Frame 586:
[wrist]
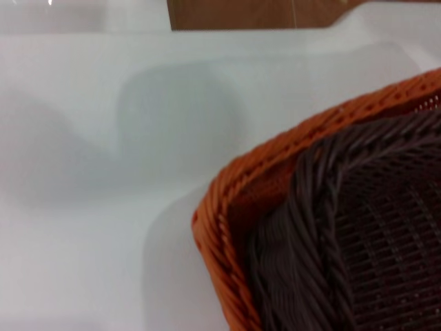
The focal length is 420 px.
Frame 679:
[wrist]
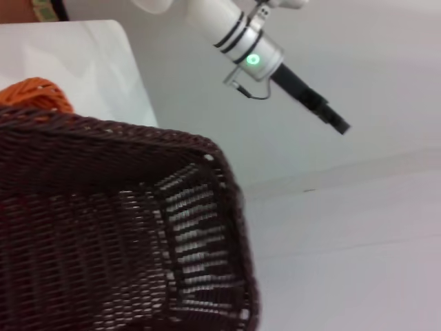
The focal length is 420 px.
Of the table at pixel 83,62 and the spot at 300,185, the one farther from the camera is the spot at 300,185.
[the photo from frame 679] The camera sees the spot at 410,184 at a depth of 1093 mm.
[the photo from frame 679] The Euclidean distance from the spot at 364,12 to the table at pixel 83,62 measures 690 mm.
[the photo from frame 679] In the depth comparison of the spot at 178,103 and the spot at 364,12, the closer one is the spot at 364,12.
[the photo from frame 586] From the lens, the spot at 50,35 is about 265 mm away.
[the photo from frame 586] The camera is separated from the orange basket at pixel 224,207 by 208 mm.
